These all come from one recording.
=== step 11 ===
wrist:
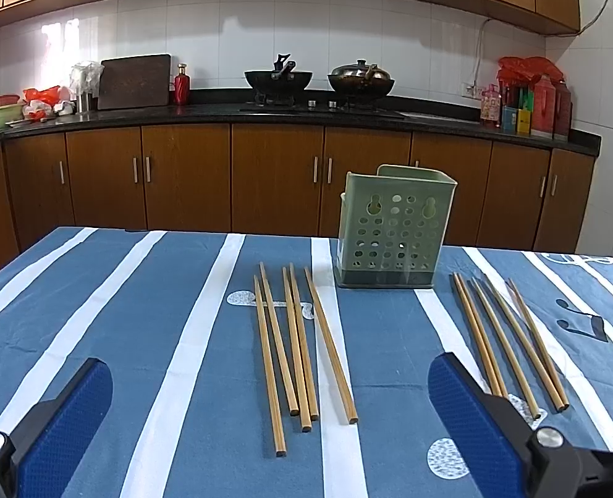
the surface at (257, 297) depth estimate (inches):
17.1
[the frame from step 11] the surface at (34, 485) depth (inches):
2.2
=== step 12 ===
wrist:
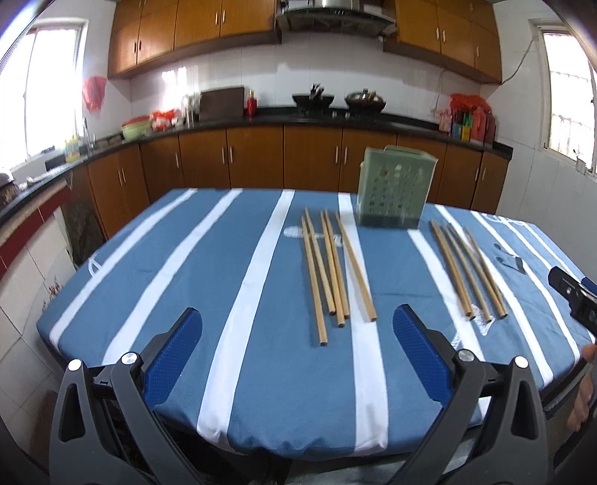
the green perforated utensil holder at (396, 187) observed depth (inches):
14.6
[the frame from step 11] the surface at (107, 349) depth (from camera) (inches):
12.6
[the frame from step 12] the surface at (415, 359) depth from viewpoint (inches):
3.2
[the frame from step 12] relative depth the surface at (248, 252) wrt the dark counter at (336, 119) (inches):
-40.7
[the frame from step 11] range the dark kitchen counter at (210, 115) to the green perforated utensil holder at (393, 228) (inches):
48.4
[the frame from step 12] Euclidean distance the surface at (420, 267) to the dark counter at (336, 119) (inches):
53.7
